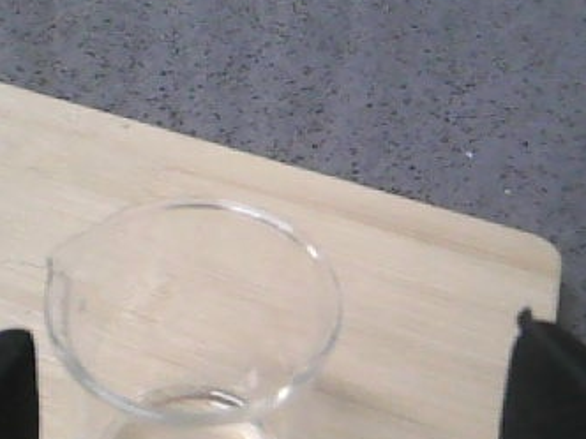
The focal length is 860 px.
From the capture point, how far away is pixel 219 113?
0.312 meters

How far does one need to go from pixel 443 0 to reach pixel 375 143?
12.0cm

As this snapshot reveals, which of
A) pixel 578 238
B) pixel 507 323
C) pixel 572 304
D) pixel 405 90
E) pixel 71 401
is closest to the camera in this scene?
pixel 71 401

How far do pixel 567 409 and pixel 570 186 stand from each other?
21.4cm

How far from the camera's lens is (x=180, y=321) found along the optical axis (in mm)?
216

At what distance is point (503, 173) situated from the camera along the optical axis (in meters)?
0.303

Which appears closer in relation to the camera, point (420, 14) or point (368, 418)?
point (368, 418)

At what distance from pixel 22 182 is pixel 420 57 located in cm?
17.8

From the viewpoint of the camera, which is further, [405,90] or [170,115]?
[405,90]

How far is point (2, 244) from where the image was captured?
22.9 centimetres

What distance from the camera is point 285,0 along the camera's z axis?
0.379m

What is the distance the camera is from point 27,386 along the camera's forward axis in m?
0.112

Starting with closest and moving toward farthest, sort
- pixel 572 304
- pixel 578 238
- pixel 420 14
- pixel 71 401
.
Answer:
pixel 71 401
pixel 572 304
pixel 578 238
pixel 420 14

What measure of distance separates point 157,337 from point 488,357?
81 millimetres

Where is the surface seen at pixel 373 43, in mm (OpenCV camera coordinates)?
(34, -74, 359)

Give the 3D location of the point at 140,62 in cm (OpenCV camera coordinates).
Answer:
(-5.9, -6.1, 33.1)

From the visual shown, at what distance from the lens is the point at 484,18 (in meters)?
0.385

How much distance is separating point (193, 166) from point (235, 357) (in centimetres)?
7.1

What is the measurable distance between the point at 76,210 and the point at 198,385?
68mm

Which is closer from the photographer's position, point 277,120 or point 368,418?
point 368,418

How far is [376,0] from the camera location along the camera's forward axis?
0.387 m

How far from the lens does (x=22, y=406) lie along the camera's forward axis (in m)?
0.109

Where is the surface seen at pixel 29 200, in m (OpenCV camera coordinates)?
(-0.074, -0.006, 0.242)
